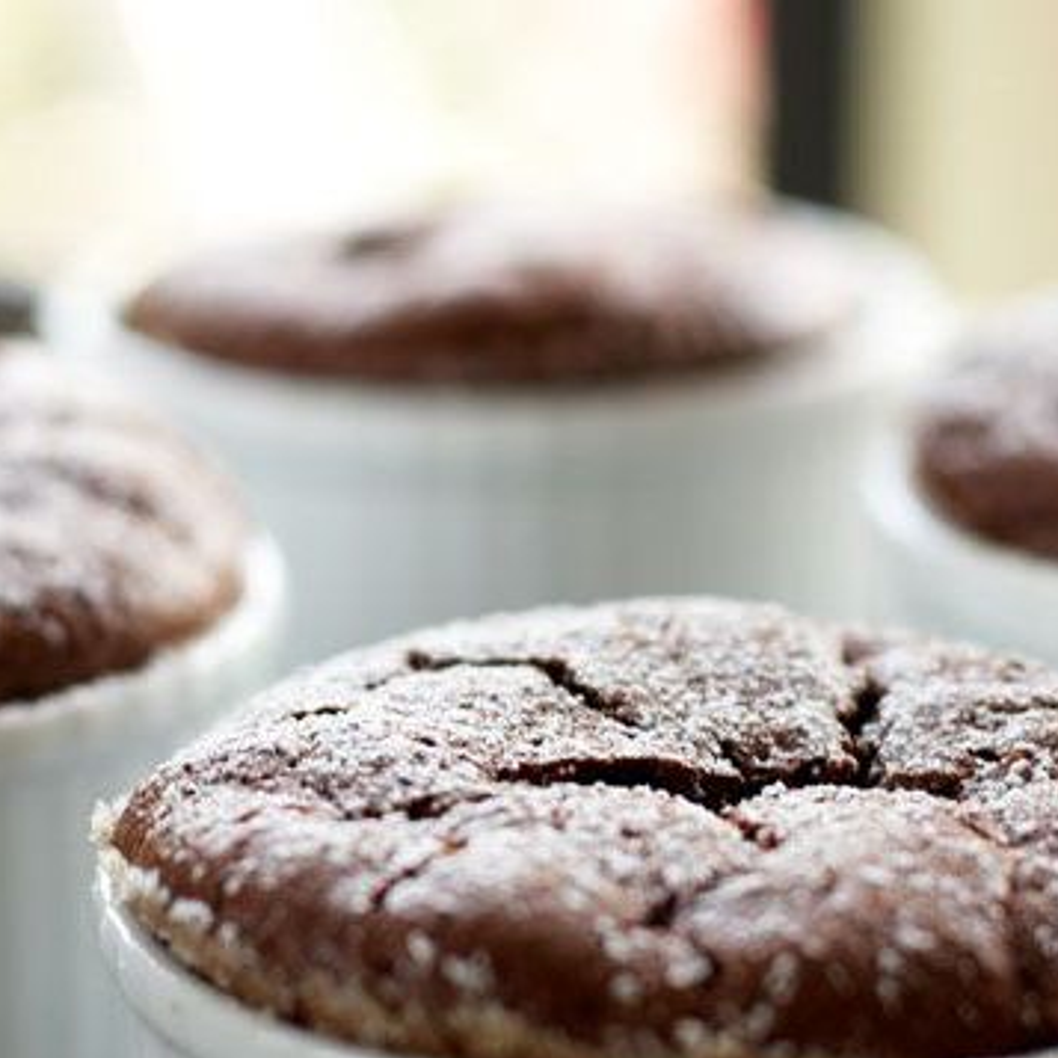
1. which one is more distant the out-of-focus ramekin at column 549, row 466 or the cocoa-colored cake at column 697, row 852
The out-of-focus ramekin.
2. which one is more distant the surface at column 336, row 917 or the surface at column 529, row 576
The surface at column 529, row 576.
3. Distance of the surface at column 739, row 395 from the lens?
46.4 centimetres.
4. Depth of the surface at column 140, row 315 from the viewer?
48.3 centimetres.
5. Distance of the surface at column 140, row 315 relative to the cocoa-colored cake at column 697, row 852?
18.1 centimetres.
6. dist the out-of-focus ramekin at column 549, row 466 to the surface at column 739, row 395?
2.2 centimetres.
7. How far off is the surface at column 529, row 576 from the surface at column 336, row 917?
15.8 centimetres.
